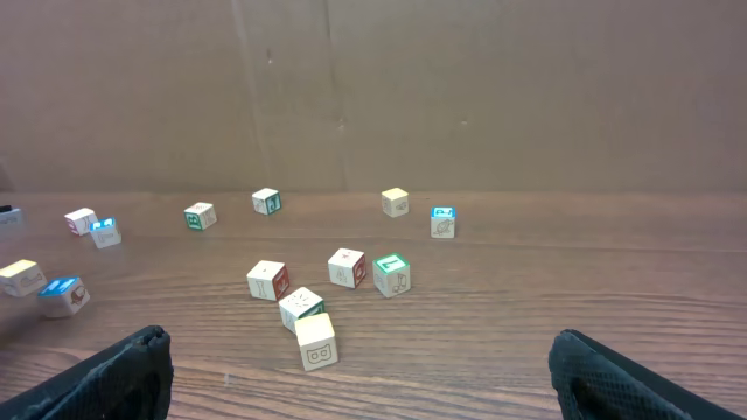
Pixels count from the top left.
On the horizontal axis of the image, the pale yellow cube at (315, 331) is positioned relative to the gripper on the left.
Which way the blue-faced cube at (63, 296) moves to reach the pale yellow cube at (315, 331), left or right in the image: right.
